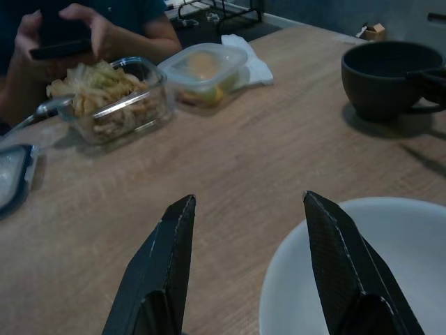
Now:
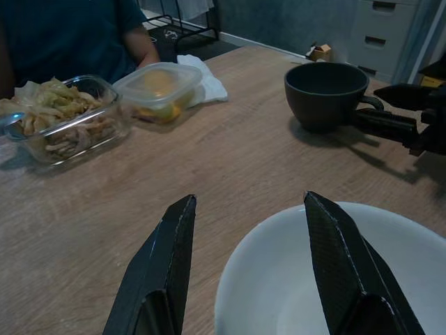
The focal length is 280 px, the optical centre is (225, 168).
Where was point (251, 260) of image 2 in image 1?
[299, 255]
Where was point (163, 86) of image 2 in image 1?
[207, 68]
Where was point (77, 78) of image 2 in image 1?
[124, 60]
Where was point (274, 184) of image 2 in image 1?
[322, 175]
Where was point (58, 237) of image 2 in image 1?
[103, 216]
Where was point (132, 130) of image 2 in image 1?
[175, 113]
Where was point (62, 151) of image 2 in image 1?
[108, 131]
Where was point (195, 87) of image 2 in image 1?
[239, 69]
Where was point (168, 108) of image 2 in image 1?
[212, 91]
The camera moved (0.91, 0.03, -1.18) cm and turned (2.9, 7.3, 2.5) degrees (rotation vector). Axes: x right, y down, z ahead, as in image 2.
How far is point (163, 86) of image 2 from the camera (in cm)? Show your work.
In image 1: (207, 68)
Lens distortion: small
Corrected for the turn = (207, 68) rotated by (-2.9, -7.3, -2.5) degrees = (167, 84)
Shift in x = 167 - 163 = 4 px, too small to triangulate
Depth ≈ 44.1 cm
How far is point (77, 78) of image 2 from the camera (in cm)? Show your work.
In image 1: (124, 60)
Lens distortion: small
Corrected for the turn = (124, 60) rotated by (-2.9, -7.3, -2.5) degrees = (79, 76)
Shift in x = 79 - 77 = 2 px, too small to triangulate
Depth ≈ 45.0 cm
